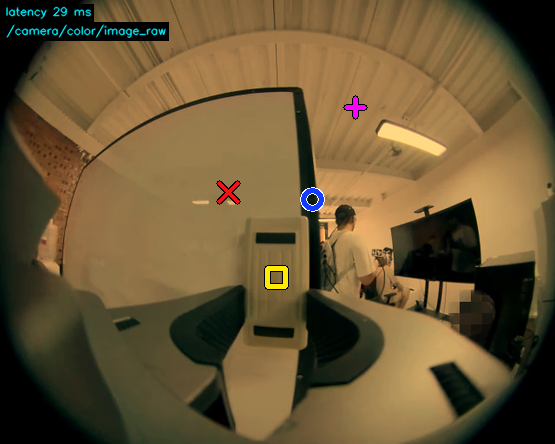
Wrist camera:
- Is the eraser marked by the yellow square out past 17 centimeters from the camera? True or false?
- false
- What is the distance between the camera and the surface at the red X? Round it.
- 15 centimeters
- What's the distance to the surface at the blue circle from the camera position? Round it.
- 14 centimeters
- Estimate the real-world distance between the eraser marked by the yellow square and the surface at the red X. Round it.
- 11 centimeters
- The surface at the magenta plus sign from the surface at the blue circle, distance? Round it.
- 184 centimeters
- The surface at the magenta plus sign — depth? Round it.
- 111 centimeters
